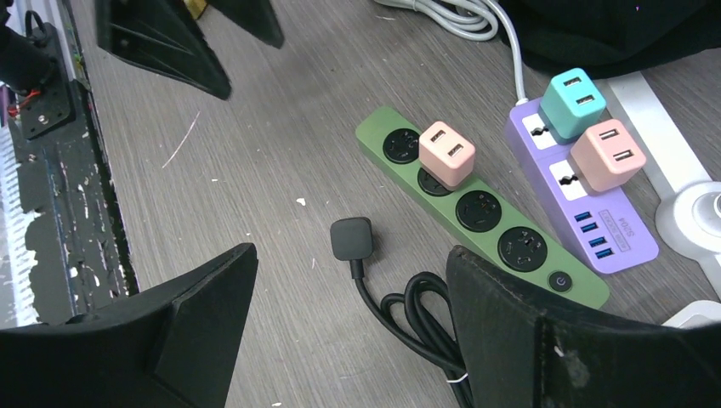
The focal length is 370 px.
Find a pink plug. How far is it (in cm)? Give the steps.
Pixel: (446, 155)
Endpoints: (423, 133), (468, 175)
Apparent size = √((468 - 423)² + (175 - 133)²) = 62 px
Real size ≈ 4.8 cm
Depth = focal length · real size / apparent size = 370 · 4.8 / 62 = 28.6 cm
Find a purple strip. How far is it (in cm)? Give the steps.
Pixel: (614, 246)
Endpoints: (519, 105), (625, 267)
Apparent size = √((625 - 519)² + (267 - 105)²) = 194 px
Real size ≈ 15.5 cm
Depth = focal length · real size / apparent size = 370 · 15.5 / 194 = 29.6 cm
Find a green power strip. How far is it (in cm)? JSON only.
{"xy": [499, 234], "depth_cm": 29.4}
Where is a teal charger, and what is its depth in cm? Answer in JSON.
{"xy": [571, 102], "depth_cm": 26.9}
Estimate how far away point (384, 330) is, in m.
0.314
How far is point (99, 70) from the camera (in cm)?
49.7
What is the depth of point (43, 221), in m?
0.423
